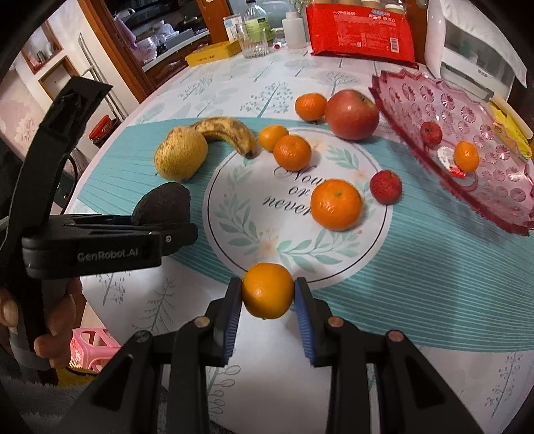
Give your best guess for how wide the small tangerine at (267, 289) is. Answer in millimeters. 29 mm
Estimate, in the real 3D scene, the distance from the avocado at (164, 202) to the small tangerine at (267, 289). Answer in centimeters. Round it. 12 cm
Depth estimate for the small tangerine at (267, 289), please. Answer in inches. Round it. 4 in
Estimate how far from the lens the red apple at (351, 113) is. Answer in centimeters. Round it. 18 cm
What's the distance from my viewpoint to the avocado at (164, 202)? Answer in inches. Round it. 6 in
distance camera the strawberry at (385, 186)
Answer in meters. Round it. 0.16 m
